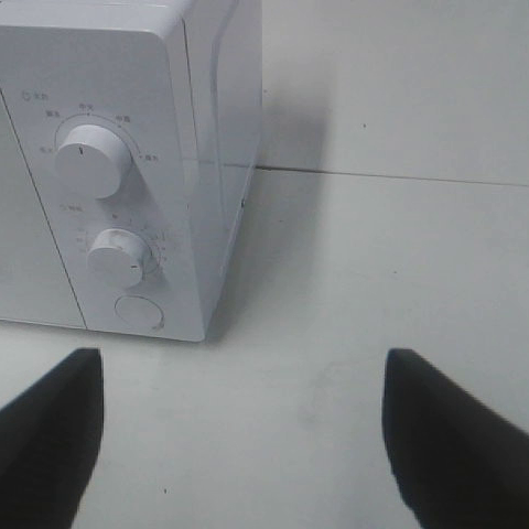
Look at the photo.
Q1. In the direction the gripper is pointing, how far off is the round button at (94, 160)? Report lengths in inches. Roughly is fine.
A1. 7 in or so.

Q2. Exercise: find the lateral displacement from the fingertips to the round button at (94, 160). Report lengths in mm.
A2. Estimate: 74 mm left.

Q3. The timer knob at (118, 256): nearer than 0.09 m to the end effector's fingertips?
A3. no

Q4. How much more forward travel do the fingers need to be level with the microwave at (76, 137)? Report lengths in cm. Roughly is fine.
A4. 19 cm along the approach axis.

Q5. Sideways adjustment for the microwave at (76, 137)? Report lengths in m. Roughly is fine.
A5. Roughly 0.08 m left for the microwave at (76, 137).

